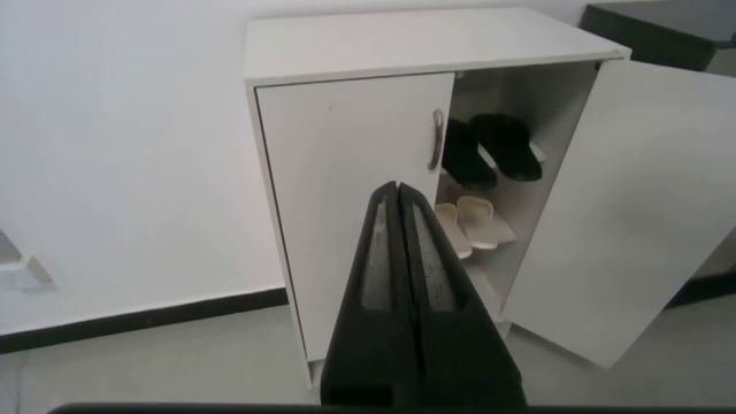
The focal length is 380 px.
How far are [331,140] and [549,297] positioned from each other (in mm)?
698

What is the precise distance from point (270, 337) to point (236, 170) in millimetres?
518

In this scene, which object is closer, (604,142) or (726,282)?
(604,142)

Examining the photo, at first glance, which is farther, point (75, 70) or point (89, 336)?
point (89, 336)

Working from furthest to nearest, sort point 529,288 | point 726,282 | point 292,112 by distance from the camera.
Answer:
point 726,282 → point 529,288 → point 292,112

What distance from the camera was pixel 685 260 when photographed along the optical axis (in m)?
0.731

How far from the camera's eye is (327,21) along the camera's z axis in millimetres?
718

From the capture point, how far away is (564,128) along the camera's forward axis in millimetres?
723

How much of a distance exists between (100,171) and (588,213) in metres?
1.071

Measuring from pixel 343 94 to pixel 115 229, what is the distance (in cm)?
75.1

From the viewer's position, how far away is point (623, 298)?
842mm

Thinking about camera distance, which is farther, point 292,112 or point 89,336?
point 89,336

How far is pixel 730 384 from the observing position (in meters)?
1.112

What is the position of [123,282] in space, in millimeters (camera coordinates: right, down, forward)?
(-705, 204, 1053)

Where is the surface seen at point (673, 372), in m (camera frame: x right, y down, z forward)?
(0.930, 0.492, 1.122)

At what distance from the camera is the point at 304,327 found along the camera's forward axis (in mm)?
905

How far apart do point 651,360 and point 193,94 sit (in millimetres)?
1478

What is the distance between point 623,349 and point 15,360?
1.635m

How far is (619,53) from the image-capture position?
0.601m

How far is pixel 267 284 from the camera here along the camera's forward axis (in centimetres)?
118.6

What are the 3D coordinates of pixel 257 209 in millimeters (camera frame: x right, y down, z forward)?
(-300, -4, 995)

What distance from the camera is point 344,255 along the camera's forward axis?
78.5cm

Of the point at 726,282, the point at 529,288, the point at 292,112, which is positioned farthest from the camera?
the point at 726,282
